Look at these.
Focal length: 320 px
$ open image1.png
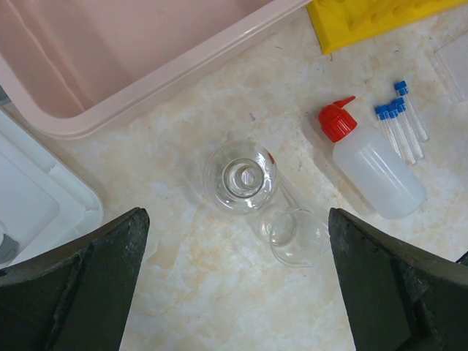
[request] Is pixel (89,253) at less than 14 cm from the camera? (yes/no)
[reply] yes
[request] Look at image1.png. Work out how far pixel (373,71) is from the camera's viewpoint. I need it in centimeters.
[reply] ~40 cm
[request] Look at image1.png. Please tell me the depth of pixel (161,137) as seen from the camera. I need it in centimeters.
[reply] ~36 cm
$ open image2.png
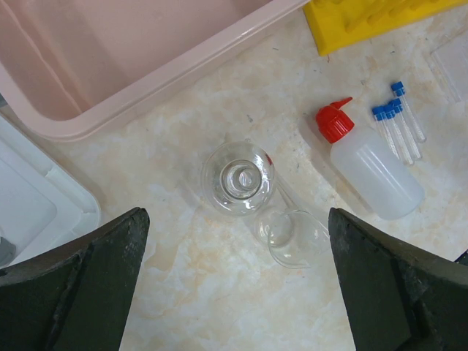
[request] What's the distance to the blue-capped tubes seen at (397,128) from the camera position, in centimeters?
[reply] ~40 cm
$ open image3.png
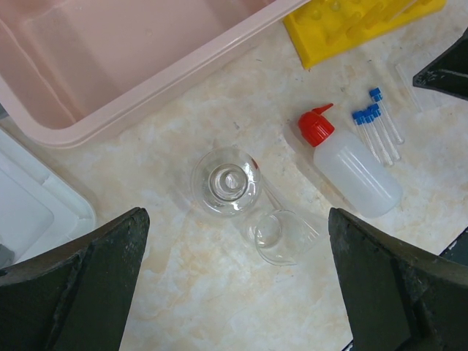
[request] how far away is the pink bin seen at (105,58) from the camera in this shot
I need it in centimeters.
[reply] ~37 cm
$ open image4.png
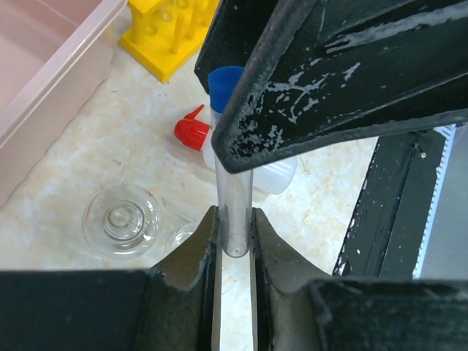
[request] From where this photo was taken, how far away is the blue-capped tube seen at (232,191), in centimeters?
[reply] ~11 cm
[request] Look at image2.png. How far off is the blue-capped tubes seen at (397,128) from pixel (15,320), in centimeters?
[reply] ~43 cm
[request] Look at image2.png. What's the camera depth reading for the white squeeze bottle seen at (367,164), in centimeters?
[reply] ~34 cm
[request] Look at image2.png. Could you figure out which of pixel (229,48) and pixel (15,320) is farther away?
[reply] pixel (229,48)
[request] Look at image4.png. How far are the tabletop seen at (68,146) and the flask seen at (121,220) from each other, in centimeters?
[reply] ~11 cm
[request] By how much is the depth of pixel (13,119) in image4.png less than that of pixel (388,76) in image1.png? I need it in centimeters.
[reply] 17 cm
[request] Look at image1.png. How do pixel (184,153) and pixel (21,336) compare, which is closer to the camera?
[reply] pixel (21,336)
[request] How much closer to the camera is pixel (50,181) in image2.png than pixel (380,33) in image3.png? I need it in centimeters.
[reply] 9 cm
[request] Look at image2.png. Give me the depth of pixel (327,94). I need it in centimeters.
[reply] ~39 cm
